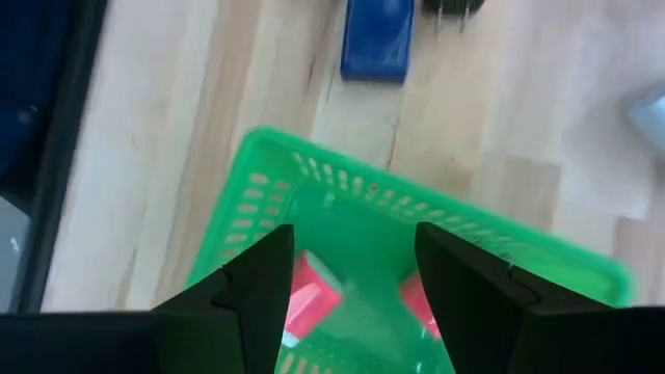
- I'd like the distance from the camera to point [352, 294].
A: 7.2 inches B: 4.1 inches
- A
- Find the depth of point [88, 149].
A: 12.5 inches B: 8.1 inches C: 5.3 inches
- B
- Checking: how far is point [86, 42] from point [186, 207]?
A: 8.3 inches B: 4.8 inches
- B
